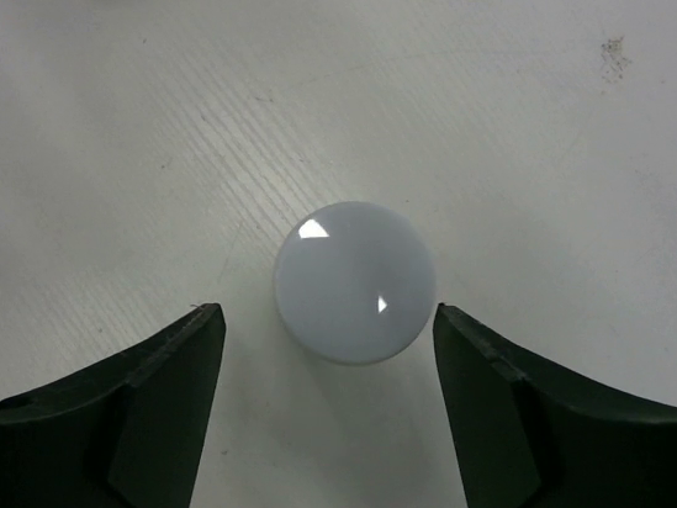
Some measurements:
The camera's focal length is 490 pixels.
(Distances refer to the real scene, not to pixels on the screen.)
* **d(the point at x=126, y=360, the point at x=305, y=416):** 4.4 inches.
* **extra depth of the point at x=264, y=329 over the point at x=126, y=360:** 4.0 inches.
* **est. distance the point at x=196, y=299 to the point at x=444, y=130:** 5.0 inches.
